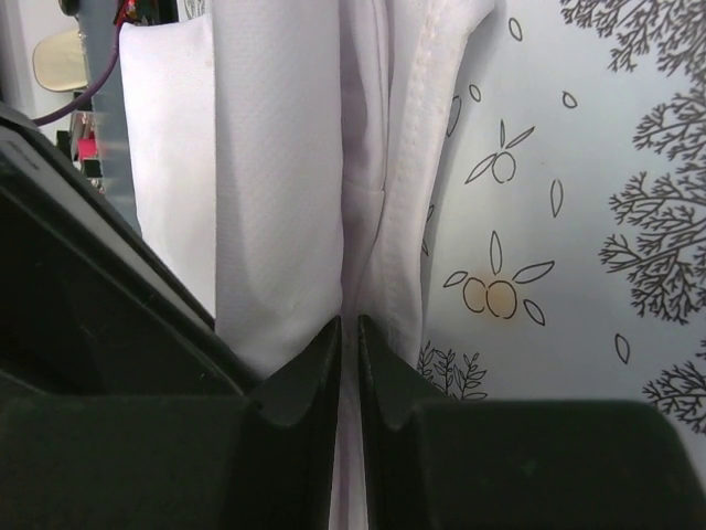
- Give the depth of the spot at pixel <623, 154> relative to the camera. In cm, please. Roughly is fine.
- Approximately 8 cm
- Estimate the camera's range to the spot at pixel <65, 315>. In cm, please. Roughly is fine.
- Approximately 7 cm
- Tell me the distance from the camera to the spot at pixel <501, 212>. In cm, please. Roughly is fine.
- Approximately 10 cm
- How far away from the viewer does the spot at pixel <601, 340> sit, in cm? Roughly is fine.
- Approximately 9 cm
